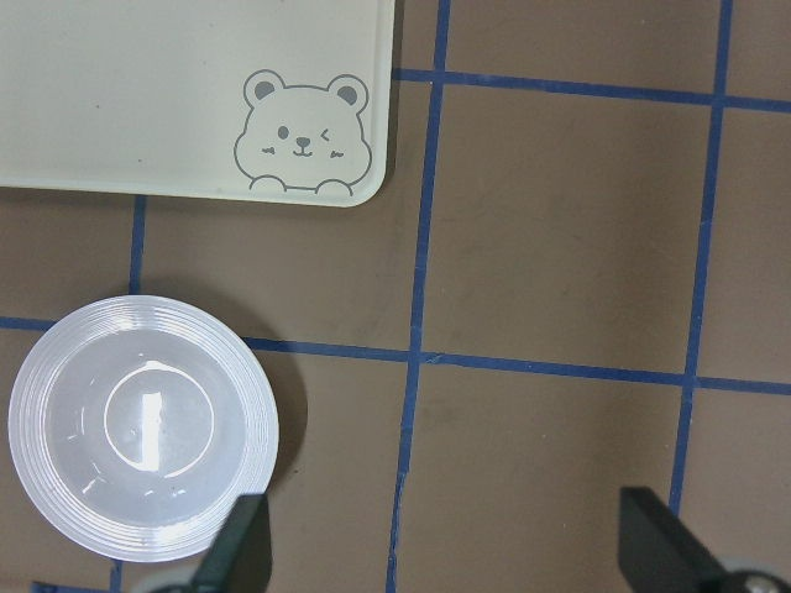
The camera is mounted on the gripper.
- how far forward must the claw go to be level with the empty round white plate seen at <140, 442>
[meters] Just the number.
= 0.328
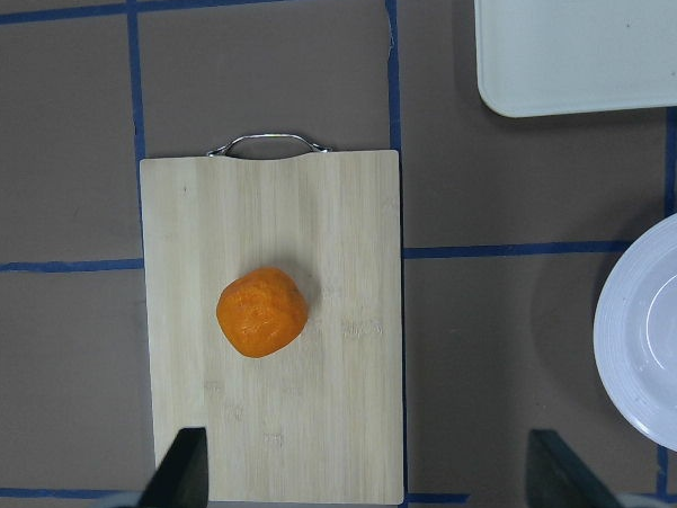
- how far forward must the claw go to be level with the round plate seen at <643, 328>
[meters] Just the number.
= 0.301
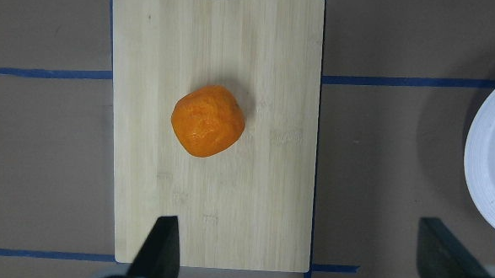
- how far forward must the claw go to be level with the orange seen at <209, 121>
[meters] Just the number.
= 0.234
